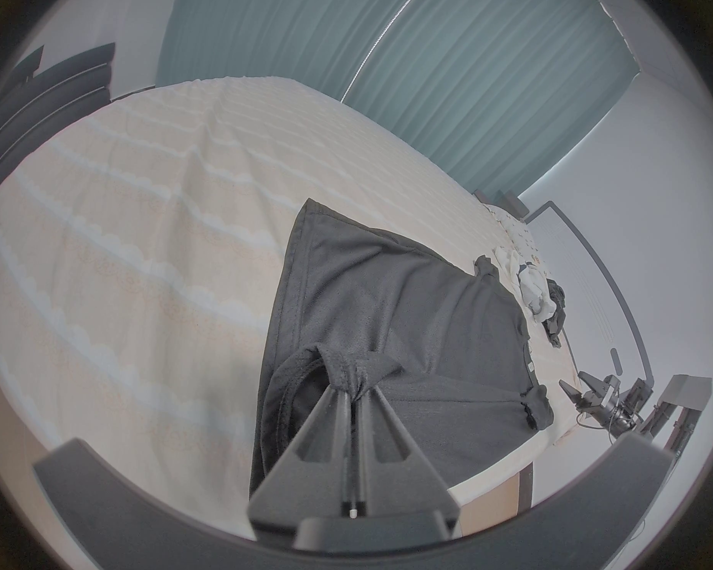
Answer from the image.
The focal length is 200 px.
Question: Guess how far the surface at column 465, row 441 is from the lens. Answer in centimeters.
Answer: 16.6

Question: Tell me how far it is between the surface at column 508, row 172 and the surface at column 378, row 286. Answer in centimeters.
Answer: 199.0

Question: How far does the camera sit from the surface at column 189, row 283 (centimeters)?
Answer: 12.4

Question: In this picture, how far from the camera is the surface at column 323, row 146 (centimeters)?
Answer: 37.0

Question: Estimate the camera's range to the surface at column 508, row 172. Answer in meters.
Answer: 1.342

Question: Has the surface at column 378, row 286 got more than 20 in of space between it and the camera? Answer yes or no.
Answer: no

